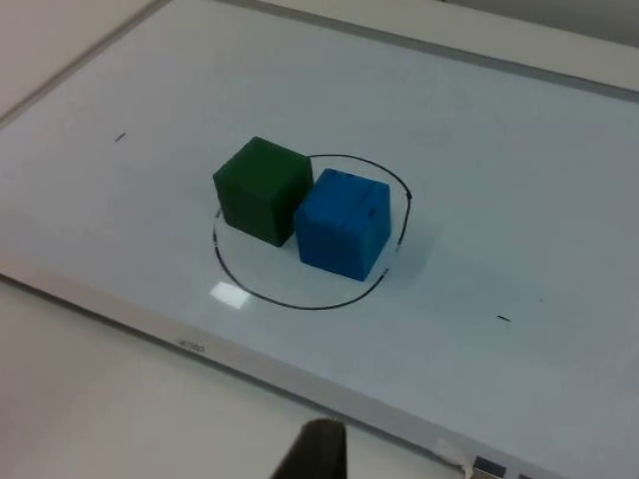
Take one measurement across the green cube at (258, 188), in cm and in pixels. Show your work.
True size ≈ 6.5 cm
Edges: (241, 230), (277, 146)
Apparent size = √((277 - 241)² + (230 - 146)²) = 91 px
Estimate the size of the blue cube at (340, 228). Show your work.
True size ≈ 6.7 cm
Edges: (328, 270), (357, 176)
Apparent size = √((357 - 328)² + (270 - 176)²) = 98 px
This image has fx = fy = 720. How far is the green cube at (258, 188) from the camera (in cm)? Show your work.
Distance = focal length × true size / apparent size = 720 × 6.5 / 91 = 51.4 cm
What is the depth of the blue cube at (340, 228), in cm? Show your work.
Distance = focal length × true size / apparent size = 720 × 6.7 / 98 = 49.2 cm
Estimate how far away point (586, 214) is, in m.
0.54
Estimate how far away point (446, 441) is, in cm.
41.6
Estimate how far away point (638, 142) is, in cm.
58.8
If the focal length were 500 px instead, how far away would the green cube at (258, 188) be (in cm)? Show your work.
Distance = focal length × true size / apparent size = 500 × 6.5 / 91 = 35.7 cm
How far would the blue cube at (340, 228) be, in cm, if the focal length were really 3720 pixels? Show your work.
Distance = focal length × true size / apparent size = 3720 × 6.7 / 98 = 254.3 cm
